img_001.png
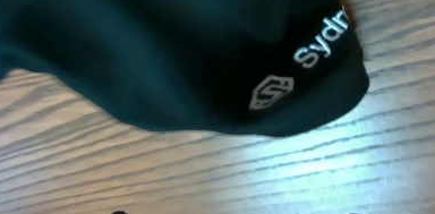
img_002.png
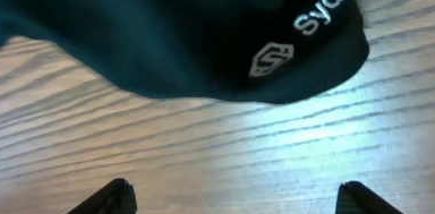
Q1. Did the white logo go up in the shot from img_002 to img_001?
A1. No

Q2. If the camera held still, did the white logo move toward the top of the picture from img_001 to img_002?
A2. Yes

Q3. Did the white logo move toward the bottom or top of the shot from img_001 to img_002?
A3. Top

